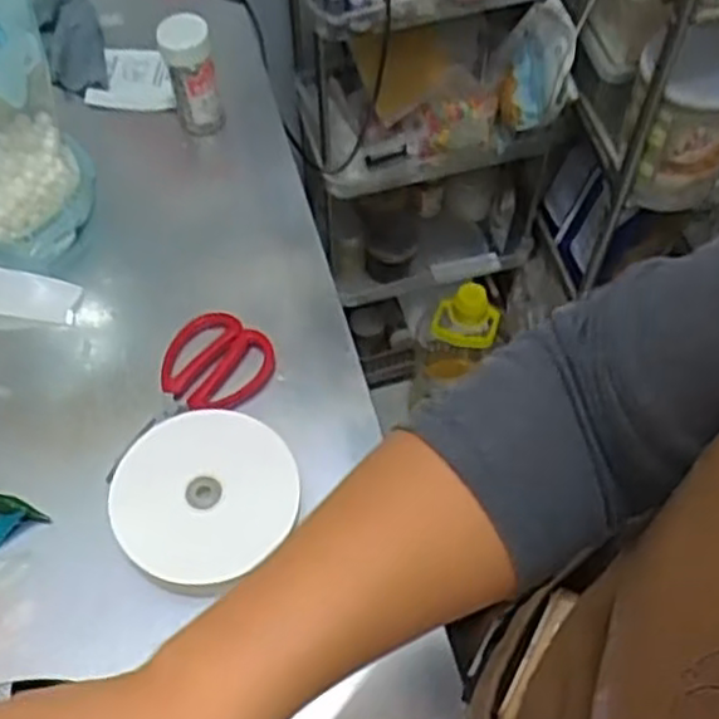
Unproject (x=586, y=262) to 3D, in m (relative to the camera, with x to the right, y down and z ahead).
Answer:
(0.339, -0.136, 1.365)

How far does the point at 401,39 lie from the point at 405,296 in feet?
1.539

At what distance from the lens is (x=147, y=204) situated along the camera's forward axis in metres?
1.212

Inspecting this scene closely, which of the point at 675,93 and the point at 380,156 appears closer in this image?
the point at 675,93

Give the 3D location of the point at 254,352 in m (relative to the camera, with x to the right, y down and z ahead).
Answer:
(-0.087, -0.002, 0.714)

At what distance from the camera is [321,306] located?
1.403 metres

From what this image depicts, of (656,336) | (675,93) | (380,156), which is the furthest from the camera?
(380,156)

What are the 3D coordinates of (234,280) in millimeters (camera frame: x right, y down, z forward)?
(-191, -110, 1342)

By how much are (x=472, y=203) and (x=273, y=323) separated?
376 mm

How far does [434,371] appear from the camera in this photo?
1.491 metres

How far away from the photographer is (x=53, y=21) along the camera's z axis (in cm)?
94.9

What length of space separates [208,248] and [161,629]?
76.7 cm

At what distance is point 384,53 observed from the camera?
1.118 meters

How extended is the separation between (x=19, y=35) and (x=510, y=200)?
86.7 centimetres

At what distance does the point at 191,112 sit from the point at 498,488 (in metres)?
0.631

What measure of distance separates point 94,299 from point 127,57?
0.795 ft

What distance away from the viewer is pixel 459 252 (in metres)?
1.458

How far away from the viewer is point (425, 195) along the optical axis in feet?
4.727

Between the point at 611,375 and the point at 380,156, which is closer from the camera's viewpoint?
the point at 611,375

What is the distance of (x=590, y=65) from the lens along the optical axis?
3.789 feet

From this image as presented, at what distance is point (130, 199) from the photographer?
120.4cm

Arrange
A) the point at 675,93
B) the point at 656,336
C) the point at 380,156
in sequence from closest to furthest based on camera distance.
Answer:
the point at 656,336 < the point at 675,93 < the point at 380,156

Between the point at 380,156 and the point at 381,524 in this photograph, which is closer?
the point at 381,524
